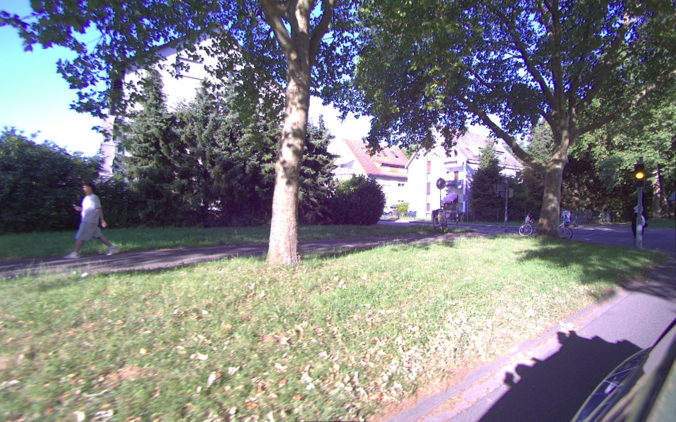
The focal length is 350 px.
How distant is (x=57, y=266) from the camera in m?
6.87

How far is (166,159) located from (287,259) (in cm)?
1689

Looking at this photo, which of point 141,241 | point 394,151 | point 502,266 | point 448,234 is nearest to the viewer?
point 502,266

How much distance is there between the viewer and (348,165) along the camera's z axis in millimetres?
58741

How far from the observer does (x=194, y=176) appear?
21.0 m

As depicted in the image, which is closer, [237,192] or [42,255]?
[42,255]

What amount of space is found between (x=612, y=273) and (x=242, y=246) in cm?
900

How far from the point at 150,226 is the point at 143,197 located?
1562mm

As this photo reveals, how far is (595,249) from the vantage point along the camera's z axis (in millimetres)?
10918

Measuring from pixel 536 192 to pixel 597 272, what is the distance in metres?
40.6

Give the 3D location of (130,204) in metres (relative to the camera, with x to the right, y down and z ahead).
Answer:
(-11.35, -0.14, 19.55)

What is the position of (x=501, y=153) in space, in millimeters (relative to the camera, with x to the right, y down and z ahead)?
(22771, -6920, 47265)

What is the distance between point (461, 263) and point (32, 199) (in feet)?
59.1

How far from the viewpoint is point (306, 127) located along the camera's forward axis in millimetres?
6847

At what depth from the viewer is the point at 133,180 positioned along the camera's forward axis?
20068mm

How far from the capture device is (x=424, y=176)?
158 feet

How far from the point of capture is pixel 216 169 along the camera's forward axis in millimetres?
20628

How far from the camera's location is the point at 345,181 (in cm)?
2671

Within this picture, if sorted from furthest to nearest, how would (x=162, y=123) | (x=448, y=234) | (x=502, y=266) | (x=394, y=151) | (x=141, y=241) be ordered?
(x=394, y=151) → (x=162, y=123) → (x=448, y=234) → (x=141, y=241) → (x=502, y=266)

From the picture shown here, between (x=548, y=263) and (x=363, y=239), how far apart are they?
6.46 m

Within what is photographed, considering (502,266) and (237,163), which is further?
(237,163)

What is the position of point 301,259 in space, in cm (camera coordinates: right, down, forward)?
(-61, 97, 679)

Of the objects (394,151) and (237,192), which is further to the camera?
(394,151)
